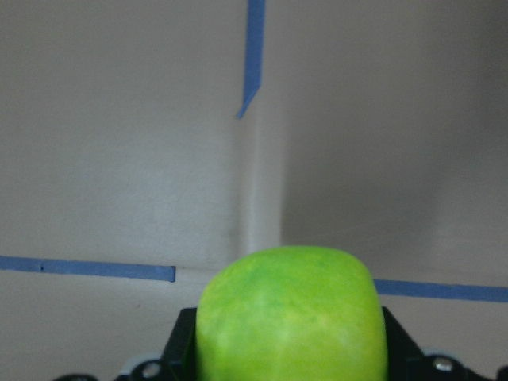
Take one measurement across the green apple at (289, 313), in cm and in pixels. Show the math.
Real span ≈ 7.3 cm
Edges: (197, 313), (382, 313)
Span in the image = 382 − 197 = 185 px
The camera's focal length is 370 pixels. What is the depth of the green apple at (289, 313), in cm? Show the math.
Depth = focal length × real span ÷ span in the image = 370 × 7.3 ÷ 185 = 14.6 cm
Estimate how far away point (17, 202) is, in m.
0.241
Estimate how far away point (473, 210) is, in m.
0.213
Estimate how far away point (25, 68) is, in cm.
22.3
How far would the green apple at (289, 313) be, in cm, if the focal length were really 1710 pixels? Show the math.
Depth = focal length × real span ÷ span in the image = 1710 × 7.3 ÷ 185 = 67.5 cm
